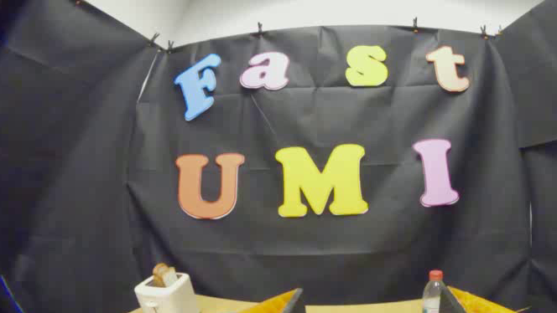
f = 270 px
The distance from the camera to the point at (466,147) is 905 mm.
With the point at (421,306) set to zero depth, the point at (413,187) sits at 302 mm.
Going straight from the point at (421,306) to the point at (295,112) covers 972 mm.
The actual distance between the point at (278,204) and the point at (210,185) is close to 301 mm.
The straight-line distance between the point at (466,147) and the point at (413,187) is 307 mm.
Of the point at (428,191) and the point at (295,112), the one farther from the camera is the point at (295,112).
